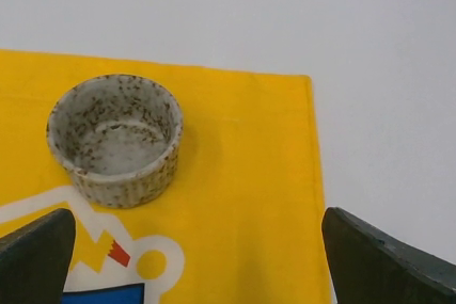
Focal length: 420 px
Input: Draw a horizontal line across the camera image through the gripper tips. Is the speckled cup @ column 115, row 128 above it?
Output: yes
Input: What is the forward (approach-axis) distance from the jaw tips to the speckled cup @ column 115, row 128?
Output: 10.5 centimetres
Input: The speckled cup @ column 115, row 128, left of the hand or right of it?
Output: left
